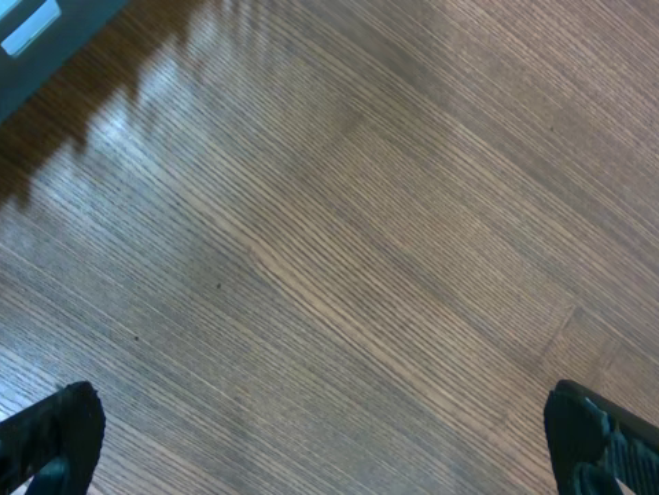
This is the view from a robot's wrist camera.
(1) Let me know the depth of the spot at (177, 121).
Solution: around 8.9 in
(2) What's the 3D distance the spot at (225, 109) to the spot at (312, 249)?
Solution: around 3.4 in
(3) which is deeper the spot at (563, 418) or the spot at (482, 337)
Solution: the spot at (482, 337)
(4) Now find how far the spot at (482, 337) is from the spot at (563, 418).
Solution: around 6.3 in
